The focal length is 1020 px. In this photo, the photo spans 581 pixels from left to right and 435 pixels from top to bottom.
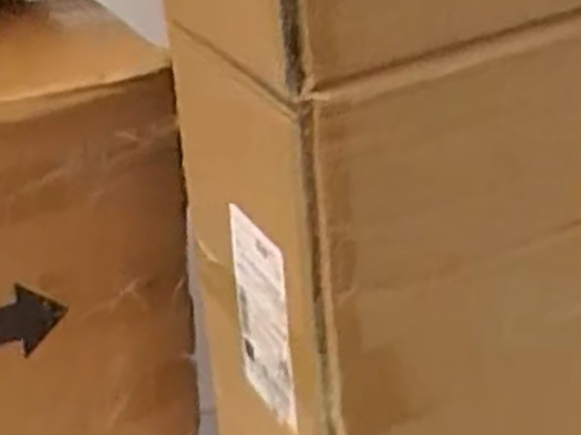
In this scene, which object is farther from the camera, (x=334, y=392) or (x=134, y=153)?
(x=134, y=153)

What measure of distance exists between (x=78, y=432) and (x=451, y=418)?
14.56 inches

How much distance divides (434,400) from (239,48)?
22.9 cm

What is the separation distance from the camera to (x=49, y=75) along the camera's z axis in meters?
0.71

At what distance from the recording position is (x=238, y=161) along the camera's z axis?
606mm

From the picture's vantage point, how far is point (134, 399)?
84.4cm

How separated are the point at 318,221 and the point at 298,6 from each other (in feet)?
0.35

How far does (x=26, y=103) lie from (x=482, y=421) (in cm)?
35.4

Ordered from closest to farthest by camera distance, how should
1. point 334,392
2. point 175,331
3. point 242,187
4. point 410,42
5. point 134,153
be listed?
1. point 410,42
2. point 334,392
3. point 242,187
4. point 134,153
5. point 175,331

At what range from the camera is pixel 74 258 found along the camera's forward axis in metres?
0.78

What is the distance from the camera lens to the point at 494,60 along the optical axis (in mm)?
530

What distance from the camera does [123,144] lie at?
0.74 m

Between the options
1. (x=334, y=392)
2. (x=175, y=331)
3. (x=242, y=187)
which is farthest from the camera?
(x=175, y=331)

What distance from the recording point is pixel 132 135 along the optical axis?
0.73m

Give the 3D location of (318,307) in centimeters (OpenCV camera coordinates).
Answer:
(1.3, 4.6, 53.7)

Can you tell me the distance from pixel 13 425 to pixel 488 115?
529mm

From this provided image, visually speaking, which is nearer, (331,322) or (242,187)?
(331,322)

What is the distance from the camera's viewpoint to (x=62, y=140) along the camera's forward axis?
2.354 ft

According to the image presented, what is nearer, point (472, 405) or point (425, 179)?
point (425, 179)

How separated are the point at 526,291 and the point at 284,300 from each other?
131 mm

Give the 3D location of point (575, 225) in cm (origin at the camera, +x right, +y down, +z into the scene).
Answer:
(15.0, 0.4, 59.2)

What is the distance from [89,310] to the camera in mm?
810

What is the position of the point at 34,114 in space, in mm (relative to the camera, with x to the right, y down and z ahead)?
(-178, -72, 696)
